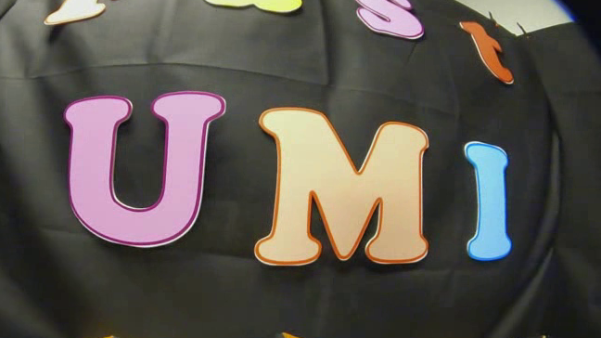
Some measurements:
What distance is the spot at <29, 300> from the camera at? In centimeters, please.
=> 36.0 cm
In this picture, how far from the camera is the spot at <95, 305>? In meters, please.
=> 0.404 m
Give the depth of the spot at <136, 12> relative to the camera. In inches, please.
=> 21.7 in
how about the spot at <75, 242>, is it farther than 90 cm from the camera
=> Nope
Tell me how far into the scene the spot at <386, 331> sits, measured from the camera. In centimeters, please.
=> 49.9 cm
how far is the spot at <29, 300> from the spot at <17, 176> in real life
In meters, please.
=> 0.313 m
